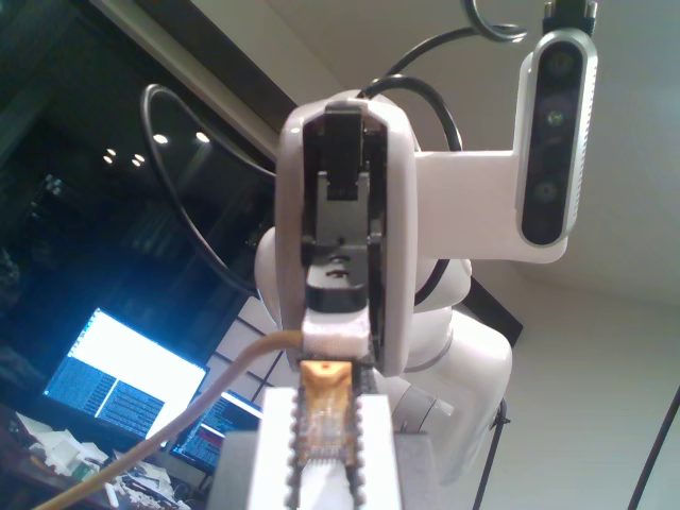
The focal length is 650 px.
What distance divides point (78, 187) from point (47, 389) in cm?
79.4

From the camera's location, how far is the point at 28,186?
2.26 meters

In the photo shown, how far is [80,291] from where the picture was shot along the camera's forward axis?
92.78 inches

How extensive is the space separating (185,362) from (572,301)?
1.78 m

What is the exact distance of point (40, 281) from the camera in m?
2.29

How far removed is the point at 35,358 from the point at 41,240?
0.41 metres

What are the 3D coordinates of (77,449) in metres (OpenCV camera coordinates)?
(-0.730, 0.525, 1.807)

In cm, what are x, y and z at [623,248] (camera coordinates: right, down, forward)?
(105.6, -4.4, 244.7)

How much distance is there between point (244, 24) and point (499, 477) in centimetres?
198.4

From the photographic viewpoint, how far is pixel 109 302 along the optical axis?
2.42 metres

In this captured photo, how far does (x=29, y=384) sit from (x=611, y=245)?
2.14 meters

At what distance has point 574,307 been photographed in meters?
2.91

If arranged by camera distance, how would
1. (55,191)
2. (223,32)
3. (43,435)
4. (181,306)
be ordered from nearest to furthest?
1. (43,435)
2. (223,32)
3. (55,191)
4. (181,306)

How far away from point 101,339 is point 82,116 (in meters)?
0.84

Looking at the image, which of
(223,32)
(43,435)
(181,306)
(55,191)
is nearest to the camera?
(43,435)

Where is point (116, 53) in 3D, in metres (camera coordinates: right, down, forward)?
(-0.792, -0.726, 2.301)

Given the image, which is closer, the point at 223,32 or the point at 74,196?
the point at 223,32

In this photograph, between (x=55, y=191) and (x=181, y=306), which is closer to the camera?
(x=55, y=191)

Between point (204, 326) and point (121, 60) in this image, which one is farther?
point (204, 326)

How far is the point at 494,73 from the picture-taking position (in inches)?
76.45

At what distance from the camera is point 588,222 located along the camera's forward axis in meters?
2.38

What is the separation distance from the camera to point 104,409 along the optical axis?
1.92 metres

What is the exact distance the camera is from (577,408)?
2.62 meters
